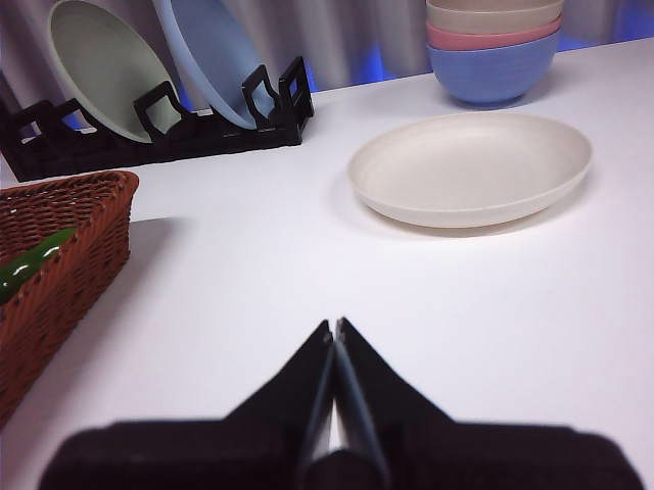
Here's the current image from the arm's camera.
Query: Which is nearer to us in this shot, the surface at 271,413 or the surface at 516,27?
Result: surface at 271,413
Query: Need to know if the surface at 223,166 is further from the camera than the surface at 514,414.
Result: yes
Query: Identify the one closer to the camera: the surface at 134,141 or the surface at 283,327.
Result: surface at 283,327
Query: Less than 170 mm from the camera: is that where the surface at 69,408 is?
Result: no
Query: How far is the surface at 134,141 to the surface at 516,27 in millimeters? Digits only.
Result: 471
